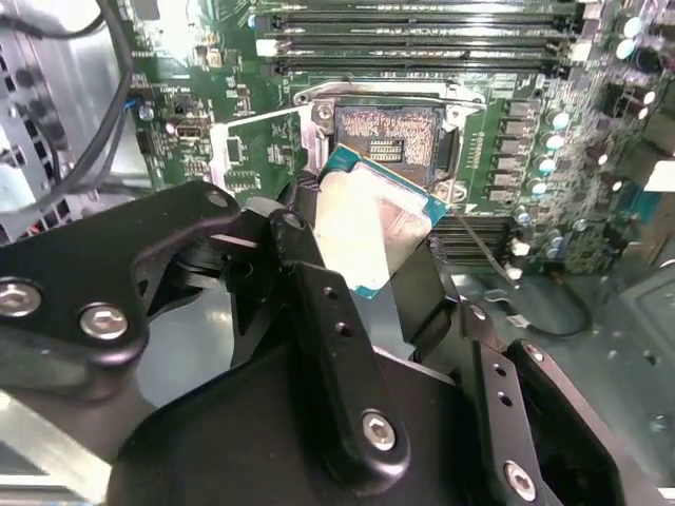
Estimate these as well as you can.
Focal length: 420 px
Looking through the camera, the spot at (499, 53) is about 21 centimeters away.
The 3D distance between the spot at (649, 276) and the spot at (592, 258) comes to 5 centimeters.
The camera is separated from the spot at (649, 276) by 23 centimeters.
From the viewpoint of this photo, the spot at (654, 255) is 25 centimeters away.
